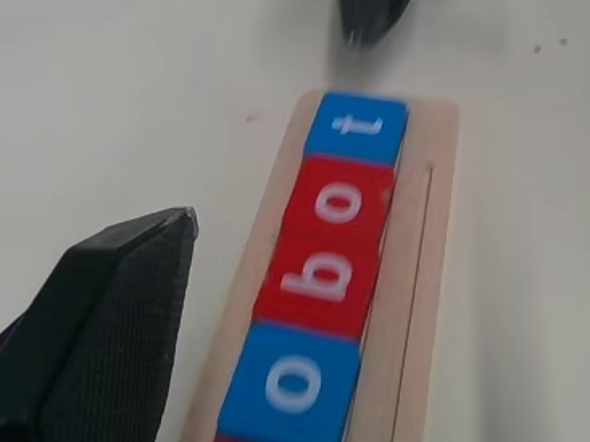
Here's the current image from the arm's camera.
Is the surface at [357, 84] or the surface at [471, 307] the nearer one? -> The surface at [471, 307]
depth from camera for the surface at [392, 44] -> 26 centimeters
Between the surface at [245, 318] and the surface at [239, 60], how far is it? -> 12 centimeters
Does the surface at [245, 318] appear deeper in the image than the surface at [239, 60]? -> No
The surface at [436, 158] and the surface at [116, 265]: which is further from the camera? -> The surface at [436, 158]
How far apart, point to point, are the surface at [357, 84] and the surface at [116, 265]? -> 18 centimeters
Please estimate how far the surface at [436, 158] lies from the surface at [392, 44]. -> 7 centimeters
